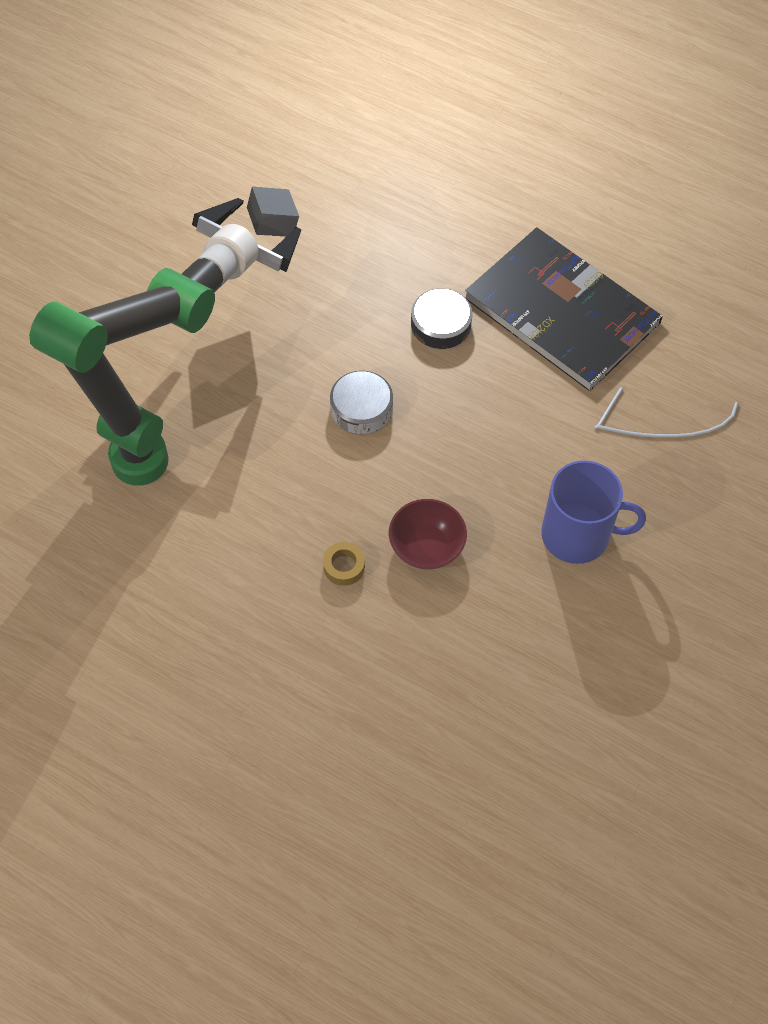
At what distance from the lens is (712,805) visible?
5.402 feet

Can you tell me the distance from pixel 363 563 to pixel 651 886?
522 millimetres

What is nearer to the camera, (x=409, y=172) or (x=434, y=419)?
(x=434, y=419)

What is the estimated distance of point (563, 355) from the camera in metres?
1.927

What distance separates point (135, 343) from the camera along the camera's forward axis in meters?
1.955

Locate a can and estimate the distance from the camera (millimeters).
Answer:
(361, 402), 1869 millimeters

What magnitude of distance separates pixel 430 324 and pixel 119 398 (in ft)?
1.563

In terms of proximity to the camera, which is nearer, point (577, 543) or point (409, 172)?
point (577, 543)

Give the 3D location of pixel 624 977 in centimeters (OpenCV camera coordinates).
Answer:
(26.7, 51.7, 155.3)

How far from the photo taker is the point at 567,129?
2148 millimetres

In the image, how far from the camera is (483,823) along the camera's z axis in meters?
1.635

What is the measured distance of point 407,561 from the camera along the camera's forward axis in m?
1.760

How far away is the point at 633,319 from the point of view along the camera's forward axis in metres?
1.956

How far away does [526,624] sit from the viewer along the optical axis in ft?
5.759

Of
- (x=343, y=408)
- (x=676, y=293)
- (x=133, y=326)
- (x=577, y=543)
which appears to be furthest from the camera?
(x=676, y=293)

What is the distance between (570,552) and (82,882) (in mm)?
711

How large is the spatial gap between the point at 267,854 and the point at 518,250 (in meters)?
0.928

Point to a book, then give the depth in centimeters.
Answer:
[563, 308], 196.4 centimeters

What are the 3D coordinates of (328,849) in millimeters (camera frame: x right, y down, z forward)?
(-64, 391, 1619)
